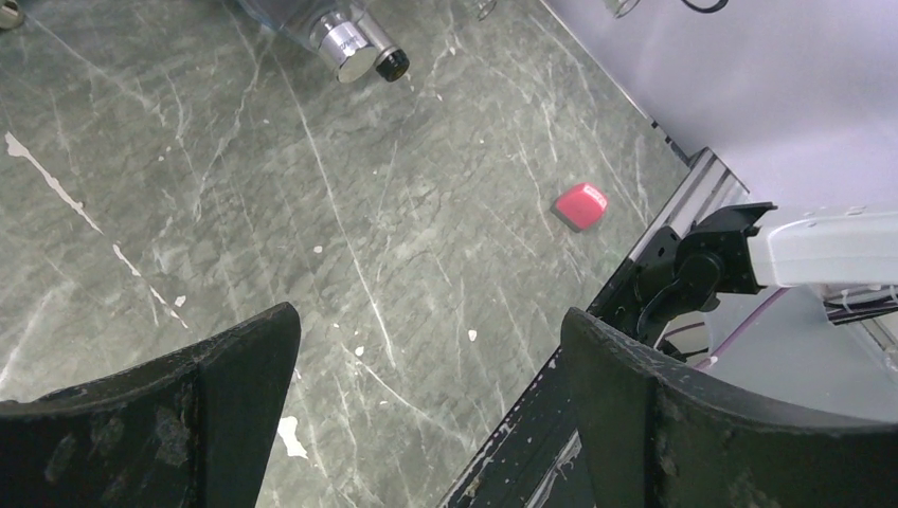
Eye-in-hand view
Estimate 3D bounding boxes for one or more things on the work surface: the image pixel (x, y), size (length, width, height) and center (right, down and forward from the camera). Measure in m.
- red plastic object: [582, 205]; [0.045, 0.021, 0.052]; [0.139, -0.049, 0.496] m

